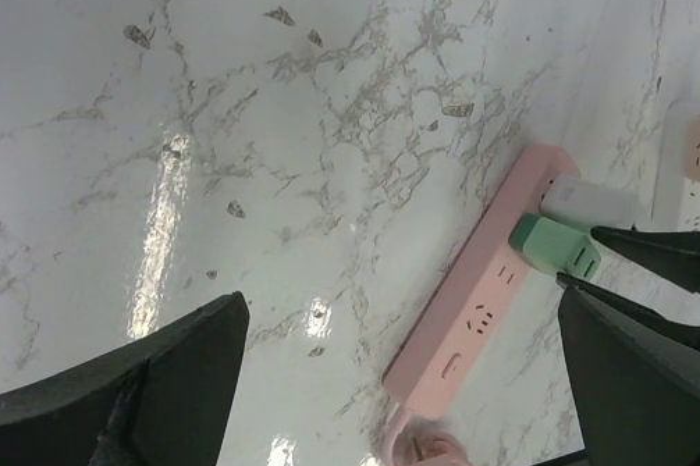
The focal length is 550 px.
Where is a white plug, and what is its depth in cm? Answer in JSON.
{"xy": [581, 203], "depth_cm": 34.7}
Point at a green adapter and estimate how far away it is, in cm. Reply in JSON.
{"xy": [549, 245], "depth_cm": 33.5}
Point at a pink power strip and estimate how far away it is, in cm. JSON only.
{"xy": [447, 340], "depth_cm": 34.7}
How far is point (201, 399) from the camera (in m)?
0.116
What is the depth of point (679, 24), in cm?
46.4
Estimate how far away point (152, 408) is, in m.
0.094
